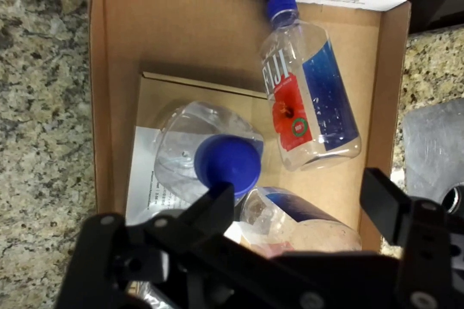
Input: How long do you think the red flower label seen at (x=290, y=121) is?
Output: Judging from the image, the red flower label seen at (x=290, y=121) is about 6.1 centimeters long.
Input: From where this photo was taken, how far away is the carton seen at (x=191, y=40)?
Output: From the lens, the carton seen at (x=191, y=40) is about 33.0 centimeters away.
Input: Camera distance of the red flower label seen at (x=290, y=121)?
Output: Relative to the camera, the red flower label seen at (x=290, y=121) sits at a depth of 27.7 centimeters.
